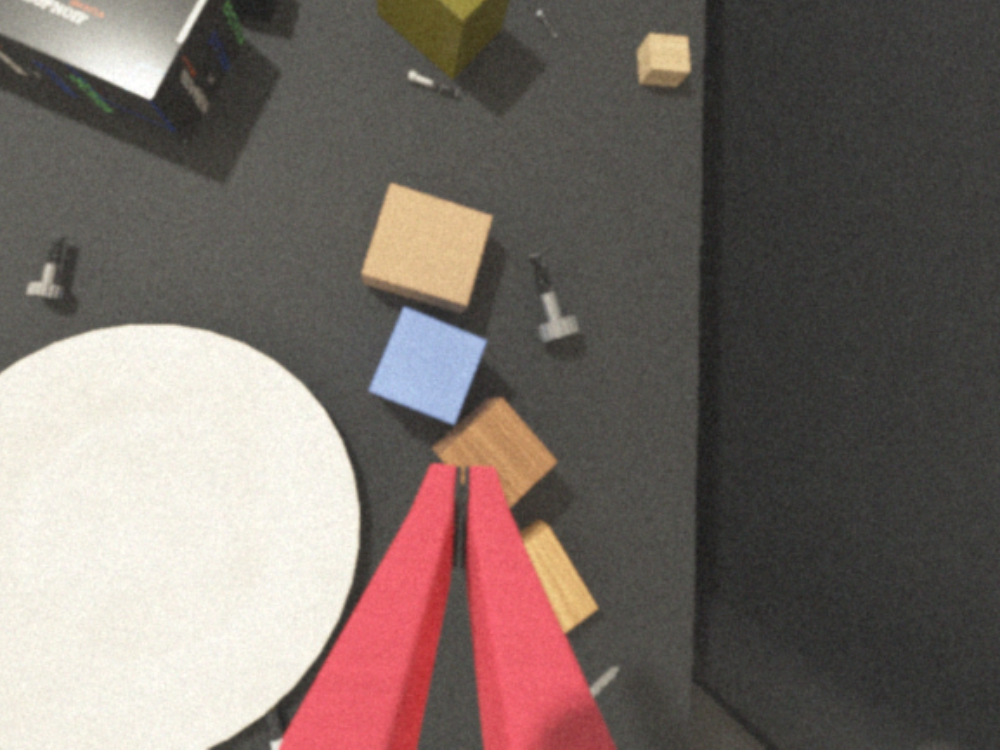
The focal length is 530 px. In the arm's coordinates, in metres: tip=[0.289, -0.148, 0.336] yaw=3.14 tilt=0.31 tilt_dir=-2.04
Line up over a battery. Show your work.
Battery: at (274, 724)
Spot straight below the gripper: (413, 431)
Gap right in the picture ≈ -0.078 m
Gap up in the picture ≈ -0.182 m
Picture right, in the arm's axes = (cos(yaw), sin(yaw)) = (cos(3.14), sin(3.14)) = (-1.000, 0.002)
Picture up, in the arm's axes = (-sin(yaw), cos(yaw)) = (-0.002, -1.000)
Move = gap right × picture right + gap up × picture up = -0.078 × (-1.000, 0.002) + (-0.182) × (-0.002, -1.000) = (0.078, 0.182) m
Goal = tip + move = (0.289, -0.148) + (0.078, 0.182) = (0.367, 0.034) m
Distance to move = √(0.078² + 0.182²) = 0.198 m
Lined up before the move (within 0.02 m)? 0.198 ≥ 0.02, so no
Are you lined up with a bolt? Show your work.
Bolt: at (550, 303)
Spot straight below the gripper: (413, 431)
Gap right in the picture ≈ 0.093 m
Gap up in the picture ≈ 0.095 m
Picture right, in the arm's axes = (cos(yaw), sin(yaw)) = (cos(3.14), sin(3.14)) = (-1.000, 0.002)
Picture up, in the arm's axes = (-sin(yaw), cos(yaw)) = (-0.002, -1.000)
Move = gap right × picture right + gap up × picture up = 0.093 × (-1.000, 0.002) + 0.095 × (-0.002, -1.000) = (-0.093, -0.095) m
Goal = tip + move = (0.289, -0.148) + (-0.093, -0.095) = (0.196, -0.243) m
Distance to move = √((-0.093)² + (-0.095)²) = 0.133 m
Lined up (within 0.02 m)? 0.133 ≥ 0.02, so no
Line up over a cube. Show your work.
Cube: at (428, 366)
Spot straight below the gripper: (413, 431)
Gap right in the picture ≈ 0.005 m
Gap up in the picture ≈ 0.044 m
Picture right, in the arm's axes = (cos(yaw), sin(yaw)) = (cos(3.14), sin(3.14)) = (-1.000, 0.002)
Picture up, in the arm's axes = (-sin(yaw), cos(yaw)) = (-0.002, -1.000)
Move = gap right × picture right + gap up × picture up = 0.005 × (-1.000, 0.002) + 0.044 × (-0.002, -1.000) = (-0.005, -0.044) m
Goal = tip + move = (0.289, -0.148) + (-0.005, -0.044) = (0.284, -0.192) m
Distance to move = √((-0.005)² + (-0.044)²) = 0.044 m
Lined up before the move (within 0.02 m)? 0.044 ≥ 0.02, so no
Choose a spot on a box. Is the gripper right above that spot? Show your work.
Box: at (427, 248)
Spot straight below the gripper: (413, 431)
Gap right in the picture ≈ 0.001 m
Gap up in the picture ≈ 0.125 m
Picture right, in the arm's axes = (cos(yaw), sin(yaw)) = (cos(3.14), sin(3.14)) = (-1.000, 0.002)
Picture up, in the arm's axes = (-sin(yaw), cos(yaw)) = (-0.002, -1.000)
Move = gap right × picture right + gap up × picture up = 0.001 × (-1.000, 0.002) + 0.125 × (-0.002, -1.000) = (-0.001, -0.125) m
Goal = tip + move = (0.289, -0.148) + (-0.001, -0.125) = (0.288, -0.273) m
Distance to move = √((-0.001)² + (-0.125)²) = 0.125 m
Lined up (within 0.02 m)? 0.125 ≥ 0.02, so no
